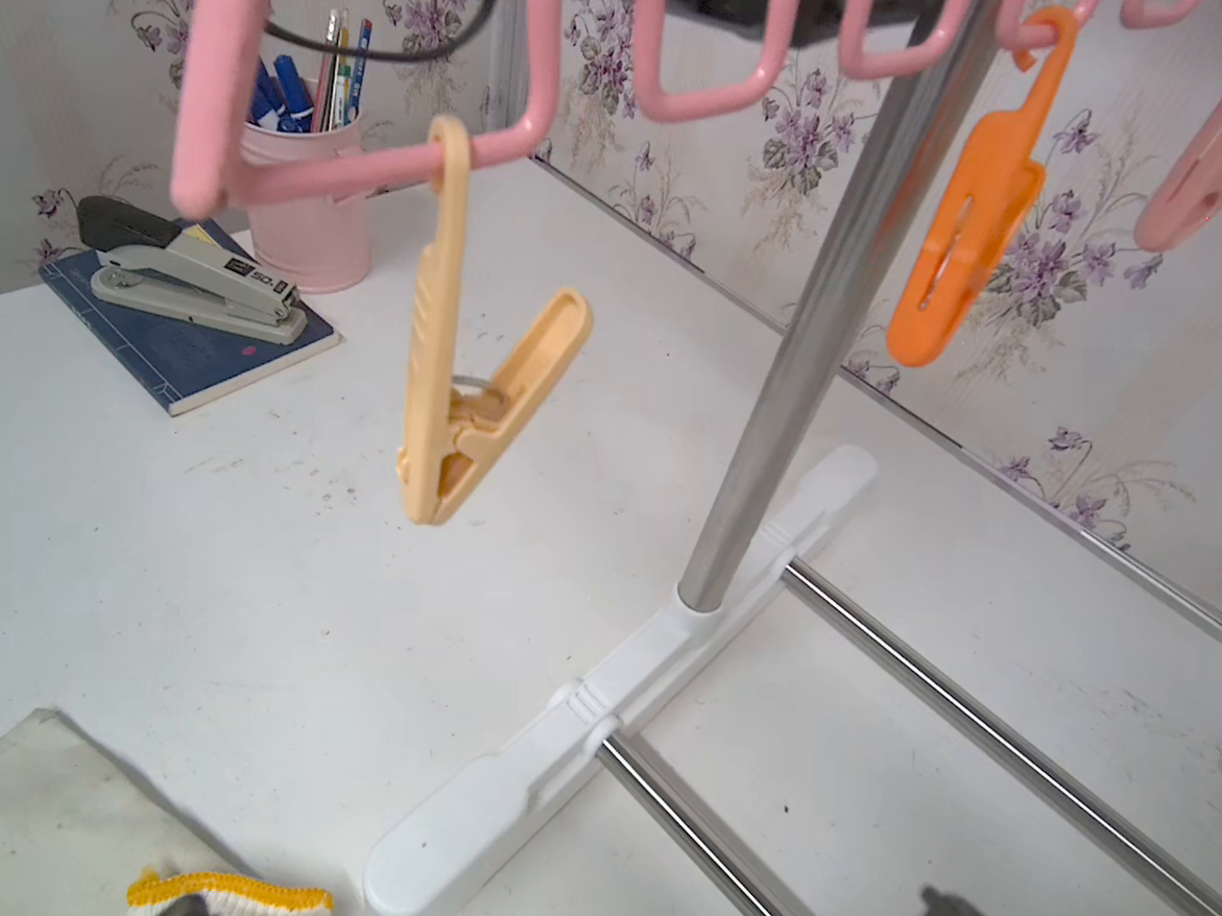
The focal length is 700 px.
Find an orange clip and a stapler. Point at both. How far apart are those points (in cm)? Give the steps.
Orange clip: pixel (997, 184), depth ≈ 18.5 cm
Stapler: pixel (168, 270), depth ≈ 48.0 cm
Gap in the image plane ≈ 38.9 cm
Depth gap = 48.0 − 18.5 = 29.5 cm
Total distance = √(gap in the image plane² + depth gap²) = √(38.9² + 29.5²) = 48.8 cm
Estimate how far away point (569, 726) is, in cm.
31.7
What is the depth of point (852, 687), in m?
0.405
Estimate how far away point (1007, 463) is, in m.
0.574
